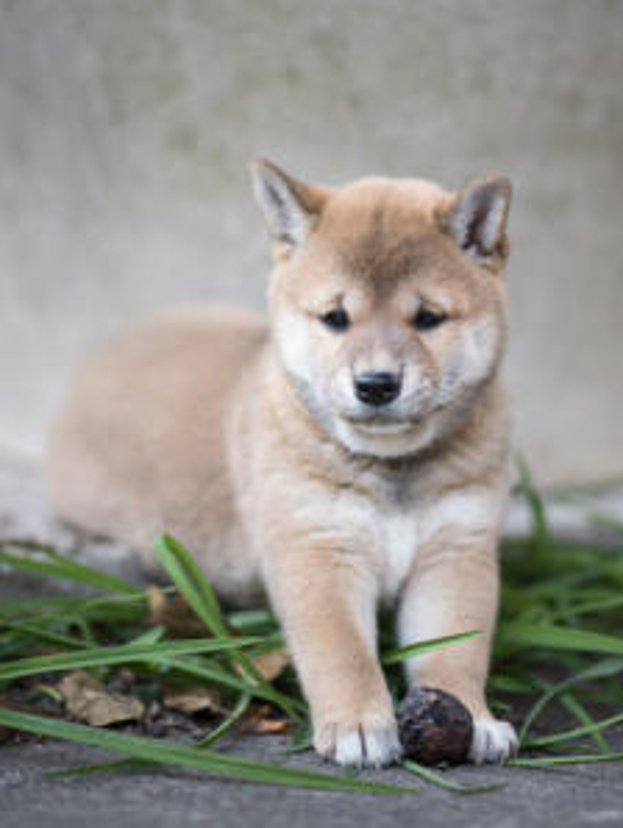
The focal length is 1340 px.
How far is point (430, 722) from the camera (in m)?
2.287
